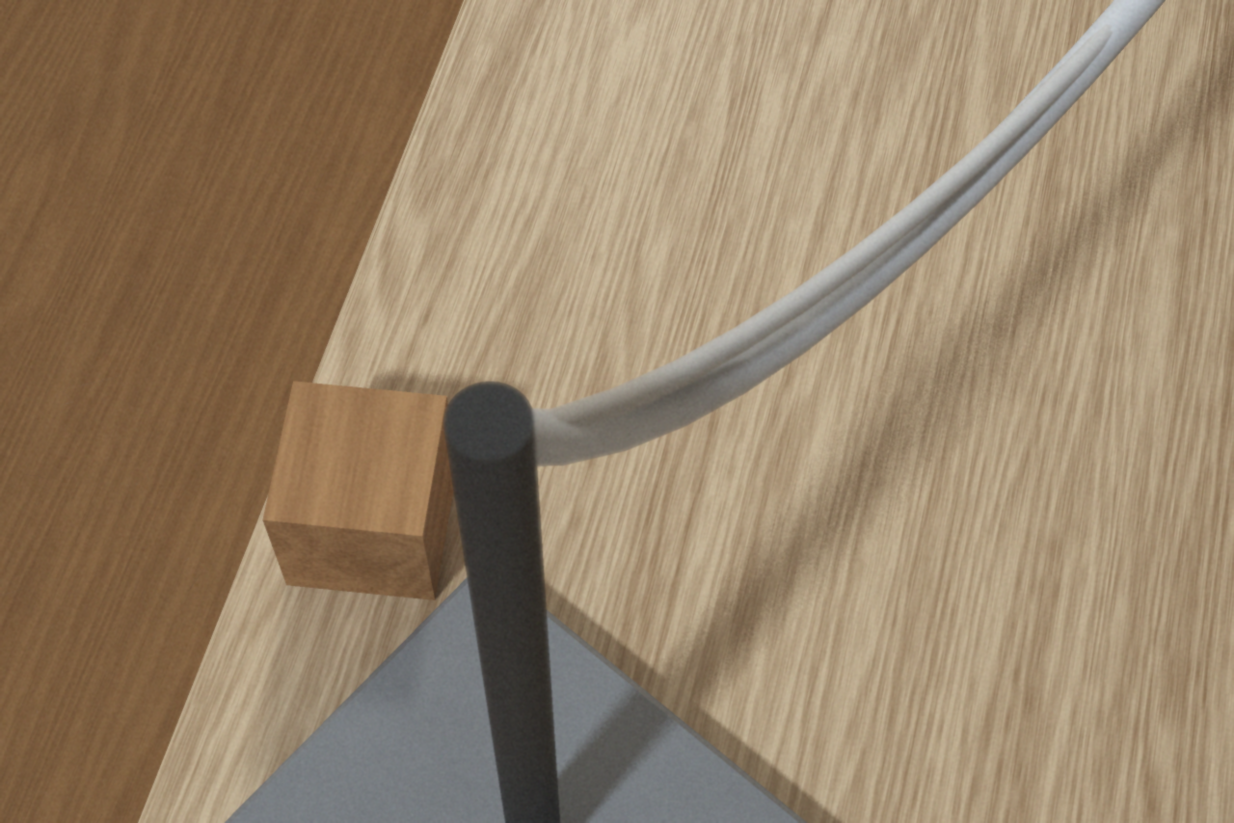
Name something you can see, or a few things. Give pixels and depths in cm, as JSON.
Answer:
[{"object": "cube", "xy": [361, 491], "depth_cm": 47.8}]

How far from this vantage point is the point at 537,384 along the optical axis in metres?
0.541

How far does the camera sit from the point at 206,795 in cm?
48.1

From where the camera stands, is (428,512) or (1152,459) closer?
(428,512)

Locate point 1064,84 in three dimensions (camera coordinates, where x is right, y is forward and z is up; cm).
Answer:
(10.0, 41.5, 7.3)

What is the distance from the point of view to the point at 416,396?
0.492 meters

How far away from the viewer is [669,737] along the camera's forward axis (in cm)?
47.4

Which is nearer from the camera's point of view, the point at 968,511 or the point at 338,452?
the point at 338,452

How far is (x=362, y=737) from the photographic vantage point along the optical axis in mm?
474

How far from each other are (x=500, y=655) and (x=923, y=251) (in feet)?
0.427

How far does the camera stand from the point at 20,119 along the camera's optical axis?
159.5cm

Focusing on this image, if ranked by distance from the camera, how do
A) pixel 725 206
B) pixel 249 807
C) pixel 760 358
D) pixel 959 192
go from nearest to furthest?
pixel 760 358, pixel 959 192, pixel 249 807, pixel 725 206

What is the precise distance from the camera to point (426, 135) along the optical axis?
0.585m

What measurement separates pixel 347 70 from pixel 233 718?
47.26 inches

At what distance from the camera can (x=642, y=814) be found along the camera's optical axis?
1.524 ft

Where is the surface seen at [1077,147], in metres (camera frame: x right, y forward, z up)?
(0.145, 0.585, 0.083)

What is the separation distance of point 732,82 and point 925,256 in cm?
8.7

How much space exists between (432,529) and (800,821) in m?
0.121
